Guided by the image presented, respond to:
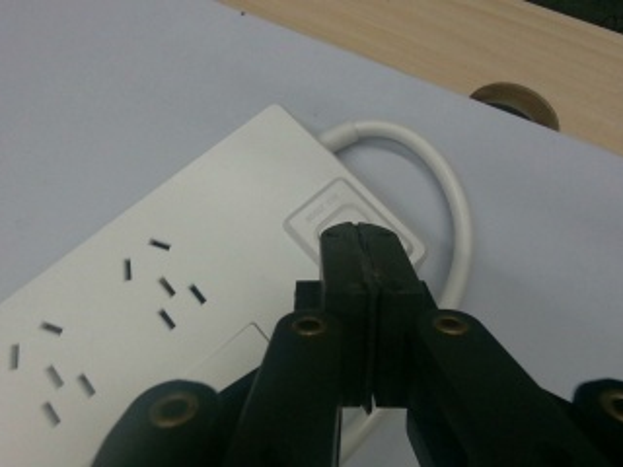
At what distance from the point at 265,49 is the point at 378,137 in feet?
0.245

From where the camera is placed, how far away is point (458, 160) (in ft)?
0.602

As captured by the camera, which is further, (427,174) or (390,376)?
(427,174)

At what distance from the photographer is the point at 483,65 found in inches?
8.98

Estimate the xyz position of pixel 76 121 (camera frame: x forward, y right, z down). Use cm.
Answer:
(19.9, -11.0, -5.2)

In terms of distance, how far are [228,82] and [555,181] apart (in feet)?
0.508

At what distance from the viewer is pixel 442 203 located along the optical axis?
0.580 ft

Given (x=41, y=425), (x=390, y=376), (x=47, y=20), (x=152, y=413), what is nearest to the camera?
(x=152, y=413)

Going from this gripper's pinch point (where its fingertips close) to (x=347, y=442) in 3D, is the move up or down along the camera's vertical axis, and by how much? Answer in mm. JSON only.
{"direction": "down", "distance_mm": 53}

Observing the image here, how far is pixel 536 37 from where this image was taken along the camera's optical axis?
0.233m

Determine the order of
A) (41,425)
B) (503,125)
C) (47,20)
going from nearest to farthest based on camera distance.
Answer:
(41,425) < (503,125) < (47,20)

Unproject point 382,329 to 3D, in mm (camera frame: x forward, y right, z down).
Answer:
(78, 13, 18)

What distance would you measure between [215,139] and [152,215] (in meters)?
0.054

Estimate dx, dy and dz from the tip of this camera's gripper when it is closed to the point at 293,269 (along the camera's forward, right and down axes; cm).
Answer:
(3.3, -1.7, 0.6)

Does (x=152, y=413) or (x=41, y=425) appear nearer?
(x=152, y=413)

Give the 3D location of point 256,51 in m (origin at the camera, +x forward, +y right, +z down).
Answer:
(0.209, -0.027, -0.090)

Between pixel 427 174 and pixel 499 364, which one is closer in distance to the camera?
pixel 499 364

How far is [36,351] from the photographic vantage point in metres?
0.139

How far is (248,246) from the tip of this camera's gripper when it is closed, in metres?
0.049

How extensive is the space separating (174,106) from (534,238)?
0.557ft

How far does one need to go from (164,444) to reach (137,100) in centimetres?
18.6

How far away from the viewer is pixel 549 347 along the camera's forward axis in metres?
0.155

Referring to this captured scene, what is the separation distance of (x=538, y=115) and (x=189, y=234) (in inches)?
7.33

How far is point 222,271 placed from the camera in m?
0.146

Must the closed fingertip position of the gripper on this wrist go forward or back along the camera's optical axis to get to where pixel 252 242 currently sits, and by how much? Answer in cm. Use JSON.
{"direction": "forward", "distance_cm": 3.7}

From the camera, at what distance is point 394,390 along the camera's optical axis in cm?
8.0

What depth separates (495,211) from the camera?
17.5 cm
